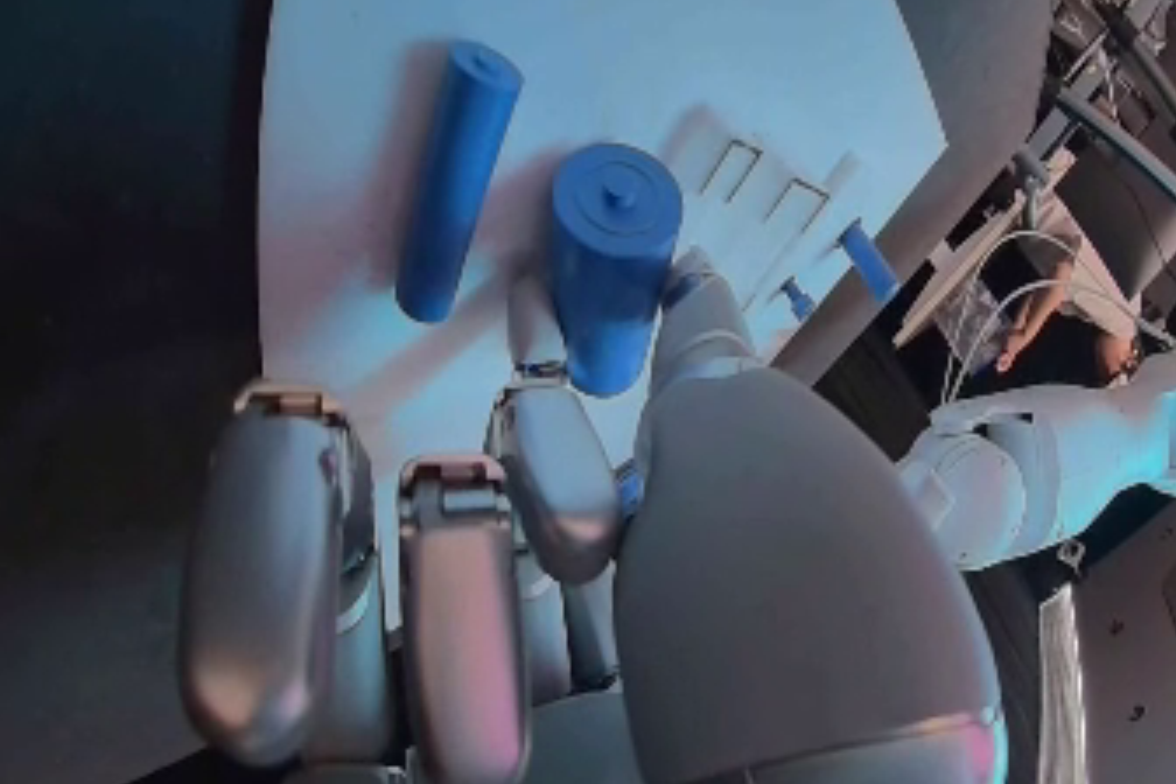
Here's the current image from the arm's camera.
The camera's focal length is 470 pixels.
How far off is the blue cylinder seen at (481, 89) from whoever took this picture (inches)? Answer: 2.8 in
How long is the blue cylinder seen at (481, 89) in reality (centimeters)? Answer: 4.9 cm
